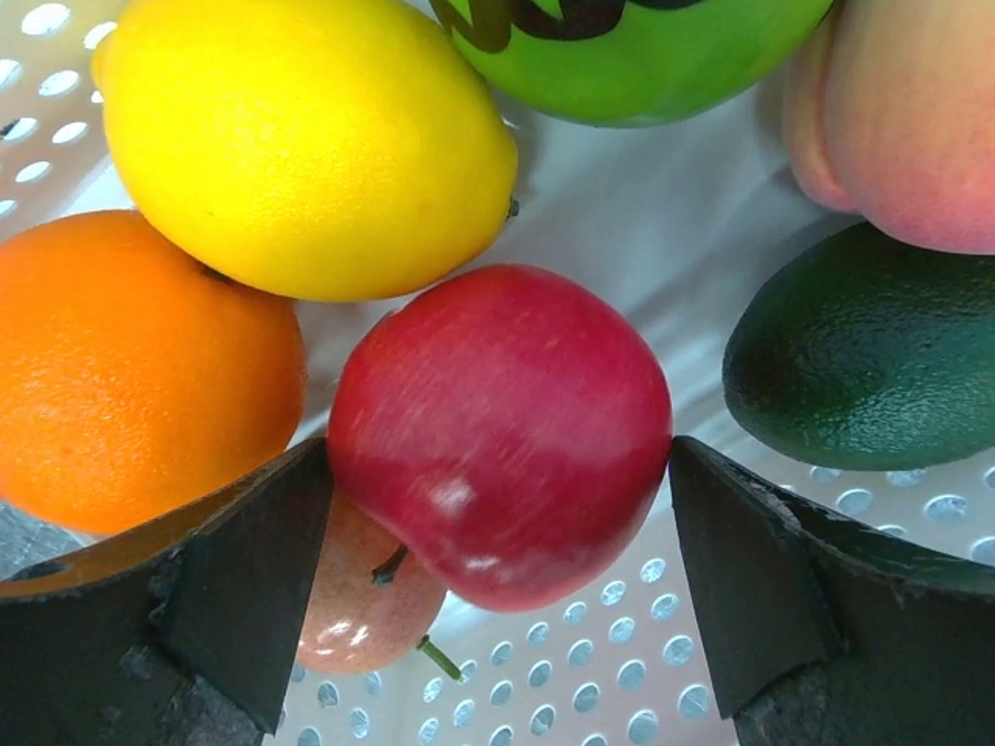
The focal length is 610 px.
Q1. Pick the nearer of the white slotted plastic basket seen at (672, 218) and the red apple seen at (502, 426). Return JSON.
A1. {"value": "red apple"}

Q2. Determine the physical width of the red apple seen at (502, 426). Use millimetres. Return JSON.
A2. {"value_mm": 71}

